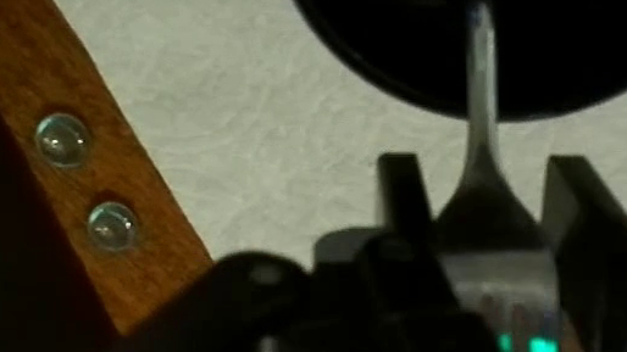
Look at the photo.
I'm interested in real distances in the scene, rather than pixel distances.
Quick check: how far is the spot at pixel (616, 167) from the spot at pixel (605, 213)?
approx. 14.0 centimeters
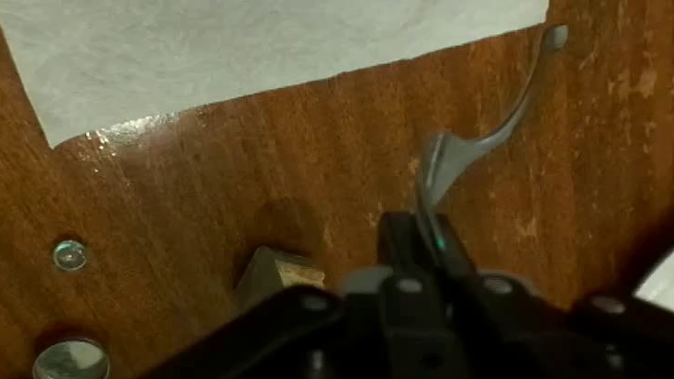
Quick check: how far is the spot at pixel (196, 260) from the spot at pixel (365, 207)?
approx. 10.7 centimeters
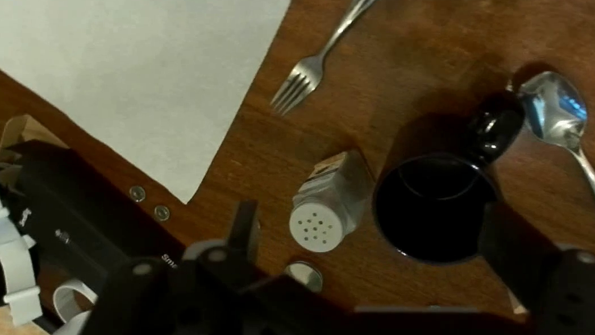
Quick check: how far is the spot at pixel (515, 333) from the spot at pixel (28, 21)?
approx. 51.4 centimeters
